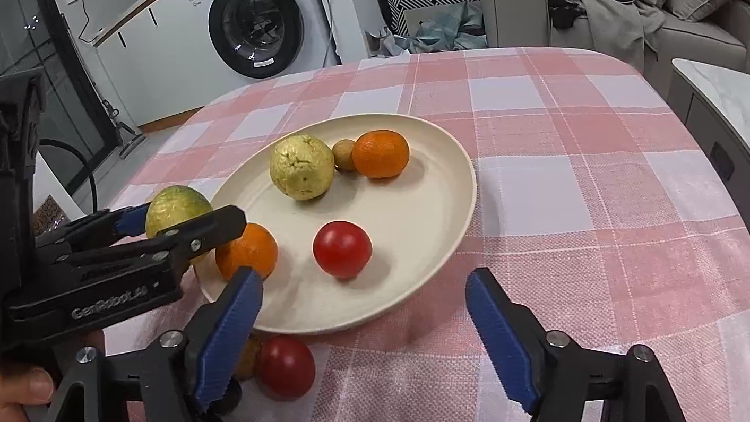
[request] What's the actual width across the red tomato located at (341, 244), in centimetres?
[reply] 3.1 centimetres
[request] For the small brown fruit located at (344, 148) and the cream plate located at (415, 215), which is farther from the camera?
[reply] the small brown fruit
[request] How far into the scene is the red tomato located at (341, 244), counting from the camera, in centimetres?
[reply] 16.9 centimetres
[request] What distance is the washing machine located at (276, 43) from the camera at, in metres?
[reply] 1.341 metres
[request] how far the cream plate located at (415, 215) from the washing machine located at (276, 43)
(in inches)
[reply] 54.9 inches
